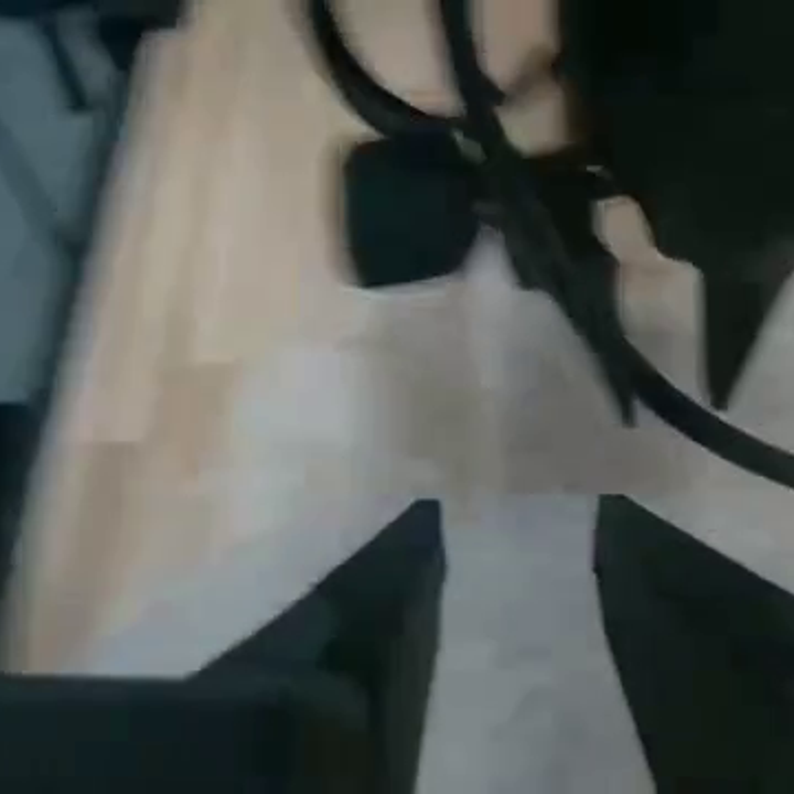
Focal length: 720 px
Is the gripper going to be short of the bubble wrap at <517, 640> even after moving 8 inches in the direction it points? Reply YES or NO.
NO
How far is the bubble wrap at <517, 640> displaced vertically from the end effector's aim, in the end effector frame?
down 5.1 inches
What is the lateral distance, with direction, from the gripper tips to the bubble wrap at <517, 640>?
right 0.6 inches
